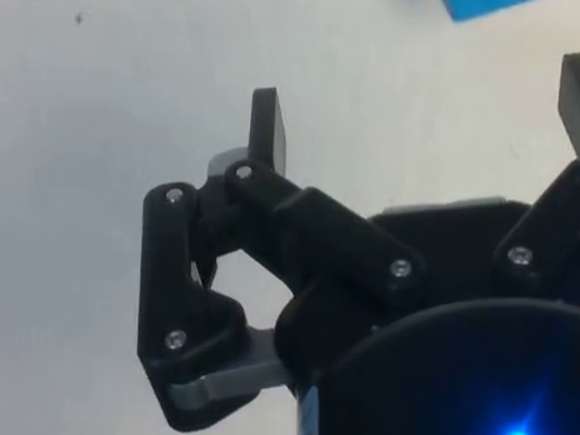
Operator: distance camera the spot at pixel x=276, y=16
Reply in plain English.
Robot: Close to 0.387 m.
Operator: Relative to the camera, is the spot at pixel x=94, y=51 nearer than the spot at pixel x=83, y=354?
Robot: Yes.
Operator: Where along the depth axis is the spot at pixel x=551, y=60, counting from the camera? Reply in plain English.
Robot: 0.401 m from the camera.
